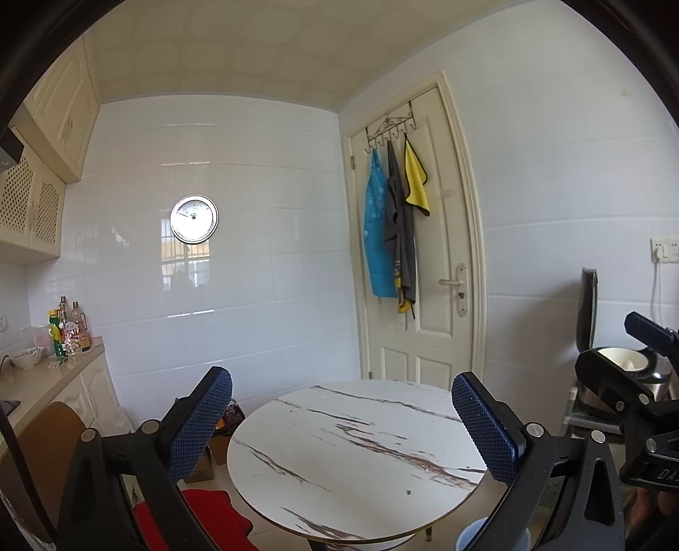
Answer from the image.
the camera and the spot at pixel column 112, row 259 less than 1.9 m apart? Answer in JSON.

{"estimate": true}

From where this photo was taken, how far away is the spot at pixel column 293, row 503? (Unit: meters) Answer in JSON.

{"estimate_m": 0.26}

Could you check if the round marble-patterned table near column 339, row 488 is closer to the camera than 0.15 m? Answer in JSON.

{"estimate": false}

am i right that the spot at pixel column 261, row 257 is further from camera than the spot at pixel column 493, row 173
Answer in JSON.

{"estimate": true}

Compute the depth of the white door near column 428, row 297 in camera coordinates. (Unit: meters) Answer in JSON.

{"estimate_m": 1.15}

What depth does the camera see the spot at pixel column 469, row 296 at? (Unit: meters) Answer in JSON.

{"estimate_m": 0.97}

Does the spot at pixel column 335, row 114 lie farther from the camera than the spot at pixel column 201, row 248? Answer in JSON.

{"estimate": true}

